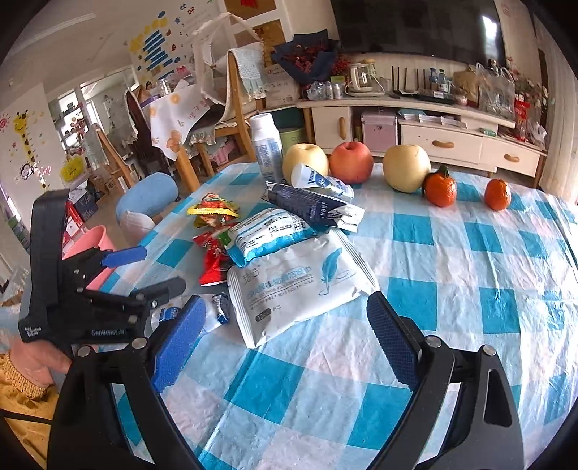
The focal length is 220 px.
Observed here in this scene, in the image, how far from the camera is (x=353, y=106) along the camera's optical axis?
3.721 feet

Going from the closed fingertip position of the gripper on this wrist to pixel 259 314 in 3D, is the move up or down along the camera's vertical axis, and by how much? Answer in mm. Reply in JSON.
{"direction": "down", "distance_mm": 36}

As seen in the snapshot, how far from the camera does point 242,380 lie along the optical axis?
0.532 feet

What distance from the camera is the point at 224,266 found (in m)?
0.247

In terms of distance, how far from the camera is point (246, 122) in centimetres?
128.8

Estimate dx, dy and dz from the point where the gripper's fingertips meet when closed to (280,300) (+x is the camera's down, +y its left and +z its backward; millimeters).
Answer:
(22, 6, -64)

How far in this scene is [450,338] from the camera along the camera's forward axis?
142 millimetres

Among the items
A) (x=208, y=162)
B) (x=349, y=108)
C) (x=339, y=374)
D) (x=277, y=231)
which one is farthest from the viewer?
(x=208, y=162)

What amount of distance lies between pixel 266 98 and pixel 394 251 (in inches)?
60.73

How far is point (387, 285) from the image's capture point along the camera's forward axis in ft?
0.675

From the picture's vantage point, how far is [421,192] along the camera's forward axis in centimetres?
29.3

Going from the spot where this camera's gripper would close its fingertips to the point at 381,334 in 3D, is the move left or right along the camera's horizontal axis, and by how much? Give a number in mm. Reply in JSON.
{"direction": "right", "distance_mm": 45}

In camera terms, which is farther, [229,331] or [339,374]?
[229,331]

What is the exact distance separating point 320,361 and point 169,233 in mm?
332

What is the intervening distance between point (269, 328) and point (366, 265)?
11.3 centimetres

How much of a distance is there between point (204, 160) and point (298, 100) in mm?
792

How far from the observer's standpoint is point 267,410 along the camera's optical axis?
0.454 ft

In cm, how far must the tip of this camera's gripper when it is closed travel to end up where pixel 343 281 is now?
8.2

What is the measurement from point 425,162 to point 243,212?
30.2cm

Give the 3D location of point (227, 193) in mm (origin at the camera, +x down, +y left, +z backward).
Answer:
(-85, 116, -429)

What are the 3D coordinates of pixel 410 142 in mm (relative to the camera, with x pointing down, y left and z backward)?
(-546, -738, -1071)

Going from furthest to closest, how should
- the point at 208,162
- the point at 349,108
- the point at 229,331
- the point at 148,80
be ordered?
1. the point at 148,80
2. the point at 208,162
3. the point at 349,108
4. the point at 229,331

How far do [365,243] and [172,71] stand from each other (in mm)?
2488

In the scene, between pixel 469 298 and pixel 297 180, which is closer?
pixel 469 298

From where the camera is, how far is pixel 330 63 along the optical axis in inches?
41.75

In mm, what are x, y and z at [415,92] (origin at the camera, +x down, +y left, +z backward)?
(-923, -833, -1017)

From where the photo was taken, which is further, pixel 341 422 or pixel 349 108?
pixel 349 108
